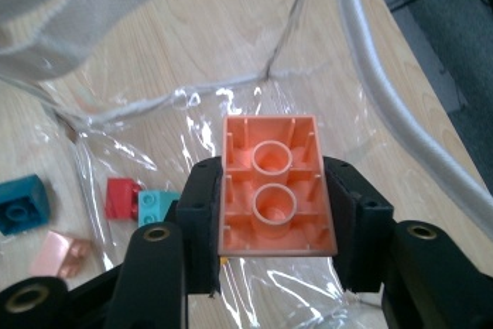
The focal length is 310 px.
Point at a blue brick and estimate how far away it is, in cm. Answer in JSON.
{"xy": [16, 205], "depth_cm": 22.7}
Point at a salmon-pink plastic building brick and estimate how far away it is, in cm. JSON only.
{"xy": [274, 211], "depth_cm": 9.3}
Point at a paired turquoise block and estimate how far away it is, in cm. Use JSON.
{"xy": [156, 199], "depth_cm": 23.8}
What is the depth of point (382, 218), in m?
0.071
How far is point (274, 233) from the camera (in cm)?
8.7
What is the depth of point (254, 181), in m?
0.094
